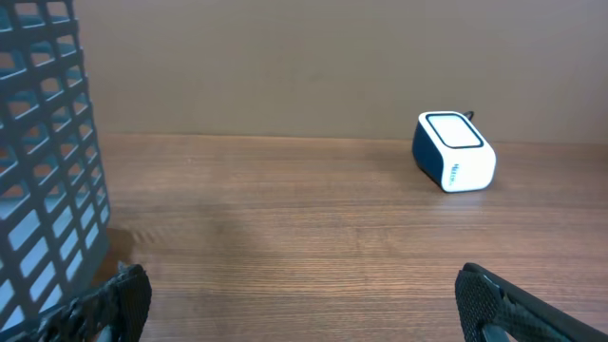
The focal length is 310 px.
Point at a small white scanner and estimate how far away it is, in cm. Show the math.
Position in the image: (454, 156)
Edge pixels: (418, 118), (486, 186)
Size in pixels = √((486 − 418)² + (186 − 118)²) = 96 px
Actual size ≈ 14.7 cm
Depth = focal length × actual size ÷ size in pixels = 310 × 14.7 ÷ 96 = 47.5 cm
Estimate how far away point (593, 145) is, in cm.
65.5
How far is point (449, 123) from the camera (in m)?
0.496
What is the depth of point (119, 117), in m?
0.607
